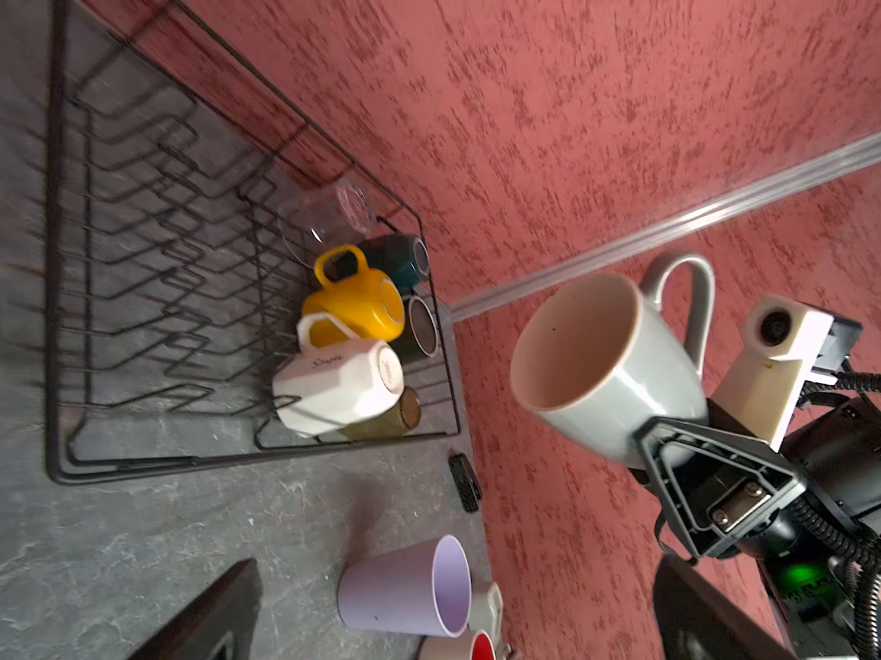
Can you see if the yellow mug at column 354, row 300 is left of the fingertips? Yes
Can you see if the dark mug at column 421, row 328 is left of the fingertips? Yes
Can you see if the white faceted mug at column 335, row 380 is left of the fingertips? Yes
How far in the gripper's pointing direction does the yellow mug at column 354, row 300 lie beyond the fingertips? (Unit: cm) 35.5 cm
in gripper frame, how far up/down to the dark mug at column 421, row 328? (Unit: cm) Down by 12.5 cm
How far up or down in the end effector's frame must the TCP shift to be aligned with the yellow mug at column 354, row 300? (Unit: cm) Down by 6.1 cm
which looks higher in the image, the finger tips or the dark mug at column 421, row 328 The dark mug at column 421, row 328
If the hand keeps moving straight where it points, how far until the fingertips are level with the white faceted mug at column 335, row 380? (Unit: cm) 26.1 cm
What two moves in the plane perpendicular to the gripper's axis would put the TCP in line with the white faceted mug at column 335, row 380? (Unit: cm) Left by 10.9 cm; down by 10.1 cm
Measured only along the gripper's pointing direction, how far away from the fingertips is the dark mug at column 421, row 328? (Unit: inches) 16.9 in
